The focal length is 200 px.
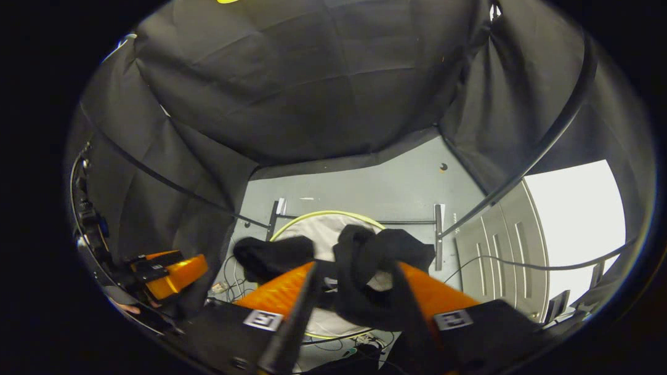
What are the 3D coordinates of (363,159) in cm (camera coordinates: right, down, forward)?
(14.8, -15.9, 95.0)

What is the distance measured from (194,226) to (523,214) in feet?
4.010

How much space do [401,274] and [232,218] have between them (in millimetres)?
1148

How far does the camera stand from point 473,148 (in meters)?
0.753

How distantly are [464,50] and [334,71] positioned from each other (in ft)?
1.841

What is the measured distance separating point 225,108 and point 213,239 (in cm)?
76.6

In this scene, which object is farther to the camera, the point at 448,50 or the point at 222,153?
the point at 222,153

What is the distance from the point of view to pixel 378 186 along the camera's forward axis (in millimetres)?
869

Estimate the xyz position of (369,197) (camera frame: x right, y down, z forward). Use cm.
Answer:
(15.8, 5.0, 85.7)

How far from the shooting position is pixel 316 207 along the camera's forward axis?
35.61 inches

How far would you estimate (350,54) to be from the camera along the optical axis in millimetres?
535

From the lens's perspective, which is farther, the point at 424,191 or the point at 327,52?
the point at 424,191

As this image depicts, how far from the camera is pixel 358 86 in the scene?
0.642 meters

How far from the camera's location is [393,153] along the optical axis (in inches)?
36.14

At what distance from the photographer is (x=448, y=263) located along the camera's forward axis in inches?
24.04

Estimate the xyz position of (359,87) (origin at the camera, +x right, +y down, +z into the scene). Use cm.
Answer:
(8.7, -42.7, 64.4)

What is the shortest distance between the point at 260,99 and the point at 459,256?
39.86 inches

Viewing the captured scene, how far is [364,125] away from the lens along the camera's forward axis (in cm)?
81.0

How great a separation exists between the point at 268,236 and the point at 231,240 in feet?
1.049

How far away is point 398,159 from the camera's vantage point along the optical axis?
0.902 meters

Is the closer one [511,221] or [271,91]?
[511,221]

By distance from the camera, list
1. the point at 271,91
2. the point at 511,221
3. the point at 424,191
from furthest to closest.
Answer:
the point at 424,191 → the point at 271,91 → the point at 511,221

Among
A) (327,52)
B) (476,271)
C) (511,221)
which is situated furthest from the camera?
(327,52)
